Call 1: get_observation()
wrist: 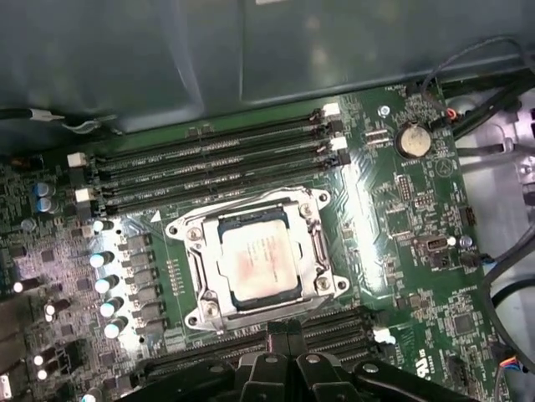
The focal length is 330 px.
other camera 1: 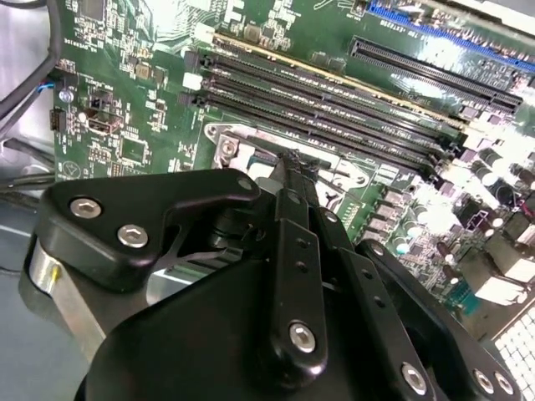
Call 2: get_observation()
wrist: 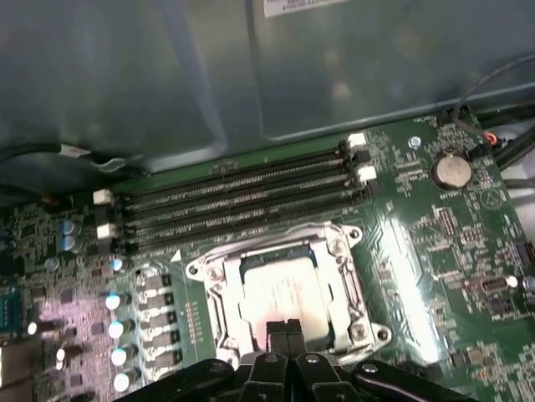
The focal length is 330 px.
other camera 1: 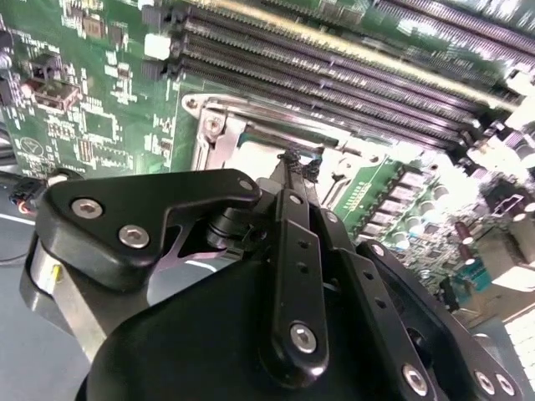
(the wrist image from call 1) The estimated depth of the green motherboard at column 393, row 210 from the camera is 21 cm.
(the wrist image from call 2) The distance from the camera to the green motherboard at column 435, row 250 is 19 cm.
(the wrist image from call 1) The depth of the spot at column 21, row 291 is 18 cm.
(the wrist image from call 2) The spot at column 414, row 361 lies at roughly 17 cm from the camera.
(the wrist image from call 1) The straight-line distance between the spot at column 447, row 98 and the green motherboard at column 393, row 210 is 10 cm.
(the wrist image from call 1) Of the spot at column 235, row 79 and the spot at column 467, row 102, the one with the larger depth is the spot at column 467, row 102.
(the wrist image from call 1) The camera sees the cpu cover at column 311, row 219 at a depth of 20 cm.
